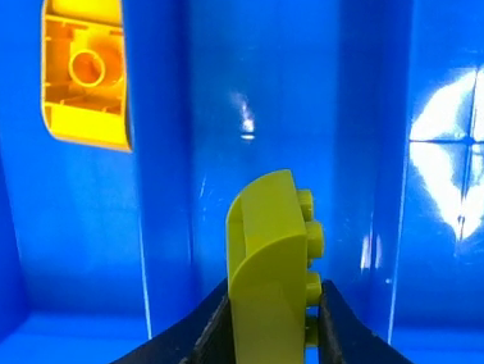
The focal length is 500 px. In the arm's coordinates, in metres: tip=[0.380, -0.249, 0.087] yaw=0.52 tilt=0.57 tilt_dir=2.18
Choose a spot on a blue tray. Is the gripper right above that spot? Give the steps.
Blue tray: pixel (482, 89)
Going straight down, the gripper lands at: (279, 289)
Offset right in the picture ≈ 0.074 m
Offset up in the picture ≈ 0.055 m
Picture right, in the arm's axes = (cos(yaw), sin(yaw)) = (cos(0.52), sin(0.52)) = (0.868, 0.497)
Picture up, in the arm's axes = (-sin(yaw), cos(yaw)) = (-0.497, 0.868)
Move = offset right × picture right + offset up × picture up = 0.074 × (0.868, 0.497) + 0.055 × (-0.497, 0.868) = (0.037, 0.085) m
New position = tip + move = (0.380, -0.249) + (0.037, 0.085) = (0.417, -0.164) m
Distance to move = √(0.037² + 0.085²) = 0.093 m
Lined up (within 0.02 m)? 0.093 ≥ 0.02, so no
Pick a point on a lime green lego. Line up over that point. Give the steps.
Lime green lego: pixel (273, 233)
Going straight down, the gripper lands at: (279, 289)
Offset right in the picture ≈ 0.001 m
Offset up in the picture ≈ 0.024 m
Picture right, in the arm's axes = (cos(yaw), sin(yaw)) = (cos(0.52), sin(0.52)) = (0.868, 0.497)
Picture up, in the arm's axes = (-sin(yaw), cos(yaw)) = (-0.497, 0.868)
Move = offset right × picture right + offset up × picture up = 0.001 × (0.868, 0.497) + 0.024 × (-0.497, 0.868) = (-0.011, 0.021) m
New position = tip + move = (0.380, -0.249) + (-0.011, 0.021) = (0.369, -0.228) m
Distance to move = √((-0.011)² + 0.021²) = 0.024 m
Lined up to begin with (within 0.02 m)? 0.024 ≥ 0.02, so no
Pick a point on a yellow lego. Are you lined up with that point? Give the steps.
Yellow lego: pixel (83, 46)
Going straight down, the gripper lands at: (279, 289)
Offset right in the picture ≈ -0.075 m
Offset up in the picture ≈ 0.070 m
Picture right, in the arm's axes = (cos(yaw), sin(yaw)) = (cos(0.52), sin(0.52)) = (0.868, 0.497)
Picture up, in the arm's axes = (-sin(yaw), cos(yaw)) = (-0.497, 0.868)
Move = offset right × picture right + offset up × picture up = -0.075 × (0.868, 0.497) + 0.070 × (-0.497, 0.868) = (-0.100, 0.023) m
New position = tip + move = (0.380, -0.249) + (-0.100, 0.023) = (0.280, -0.226) m
Distance to move = √((-0.100)² + 0.023²) = 0.103 m
Lined up (within 0.02 m)? 0.103 ≥ 0.02, so no
